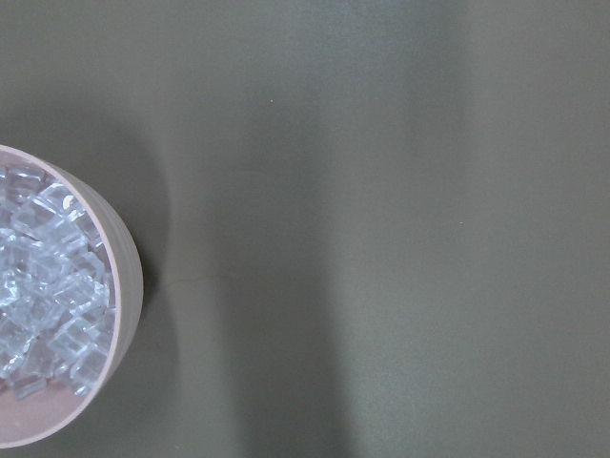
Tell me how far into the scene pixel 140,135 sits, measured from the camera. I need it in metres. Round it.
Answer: 0.36 m
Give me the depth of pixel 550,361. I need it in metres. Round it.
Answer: 0.33 m
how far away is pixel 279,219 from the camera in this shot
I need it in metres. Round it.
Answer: 0.35 m
